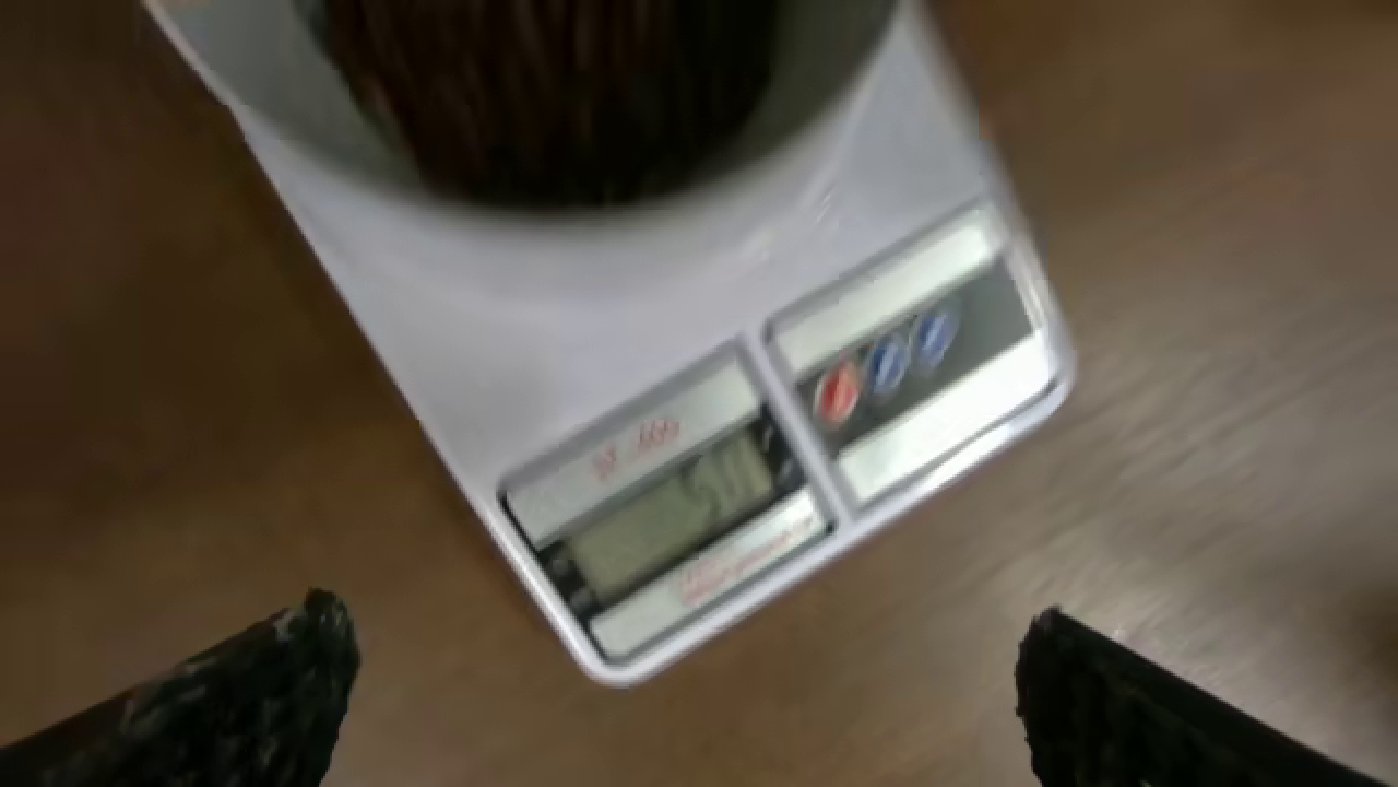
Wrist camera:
In image coordinates, must the display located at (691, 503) move up or down to reach the white scale located at (706, 372)? Return JSON.
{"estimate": "up"}
Is the display narrow enough to fit in a gripper that opens to 3.4 cm? Return JSON.
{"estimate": true}
